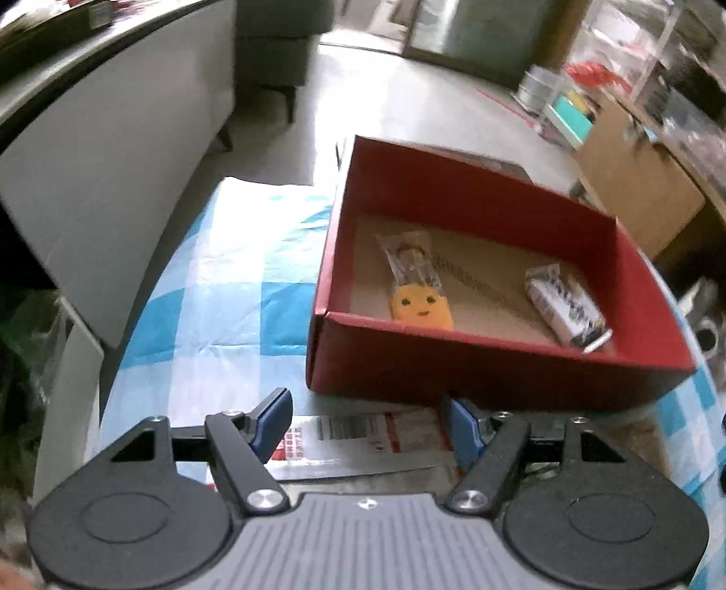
depth reading for point (497, 335)	231 mm
larger camera distance point (348, 73) or point (160, 111)	point (348, 73)
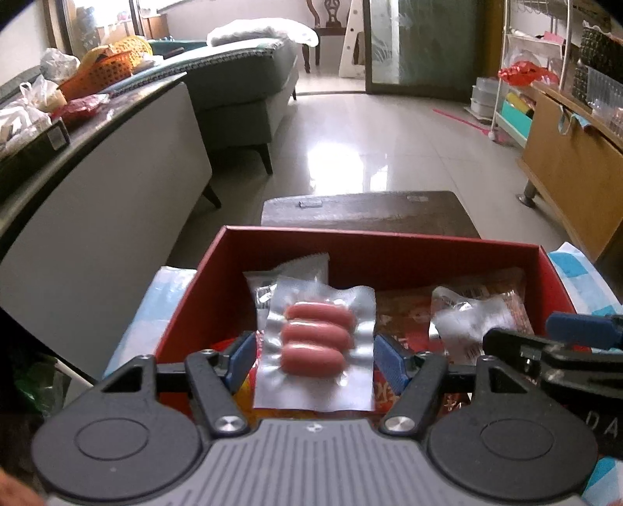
depth reading for point (365, 330)	146 mm
larger camera distance point (237, 251) or point (491, 149)	point (491, 149)
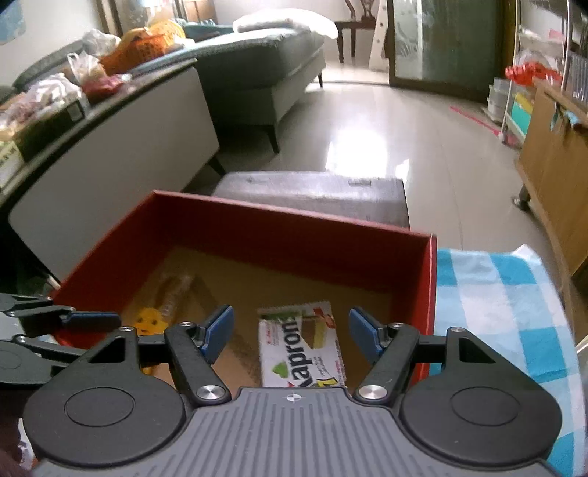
depth reading for point (101, 124)	372 mm
larger camera distance point (454, 94) or point (269, 431)	point (454, 94)
